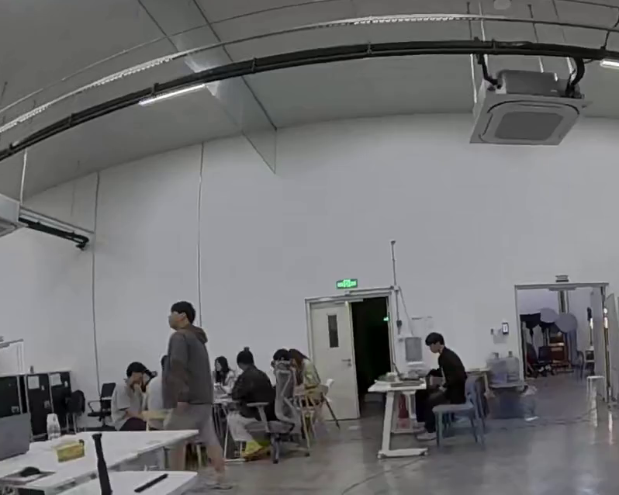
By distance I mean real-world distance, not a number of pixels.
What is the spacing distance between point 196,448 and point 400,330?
3.790 m

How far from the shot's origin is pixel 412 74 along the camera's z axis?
6623 mm

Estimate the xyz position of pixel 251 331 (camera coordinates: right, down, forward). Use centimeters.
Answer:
(-102.2, 140.9, 762.1)

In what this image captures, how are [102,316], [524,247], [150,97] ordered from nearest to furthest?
1. [150,97]
2. [524,247]
3. [102,316]

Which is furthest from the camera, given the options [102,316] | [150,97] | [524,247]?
[102,316]

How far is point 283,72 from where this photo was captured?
21.799 ft

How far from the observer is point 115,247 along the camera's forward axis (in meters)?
8.670

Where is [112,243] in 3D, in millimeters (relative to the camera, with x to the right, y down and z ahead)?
(-4021, -281, 8713)

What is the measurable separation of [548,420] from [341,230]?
4.563 metres

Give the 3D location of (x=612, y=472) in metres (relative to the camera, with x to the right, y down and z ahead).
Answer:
(2.432, 1.752, 2.640)

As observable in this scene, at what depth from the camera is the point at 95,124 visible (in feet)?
24.243

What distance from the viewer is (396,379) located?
4911 millimetres

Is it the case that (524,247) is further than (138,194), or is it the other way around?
(138,194)

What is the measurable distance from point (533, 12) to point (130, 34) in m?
4.937

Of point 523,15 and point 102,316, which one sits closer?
point 523,15

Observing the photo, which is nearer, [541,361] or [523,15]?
[523,15]

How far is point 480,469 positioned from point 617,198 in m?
6.034

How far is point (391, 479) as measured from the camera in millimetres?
3427

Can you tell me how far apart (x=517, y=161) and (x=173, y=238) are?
251.58 inches

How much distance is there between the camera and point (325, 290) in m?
7.483

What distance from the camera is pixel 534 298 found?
7.283 meters

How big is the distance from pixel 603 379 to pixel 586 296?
1673mm

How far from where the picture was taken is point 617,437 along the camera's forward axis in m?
3.681
